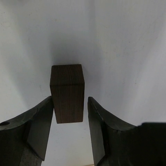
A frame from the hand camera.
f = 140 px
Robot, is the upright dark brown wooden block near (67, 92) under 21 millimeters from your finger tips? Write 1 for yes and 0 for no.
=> 0
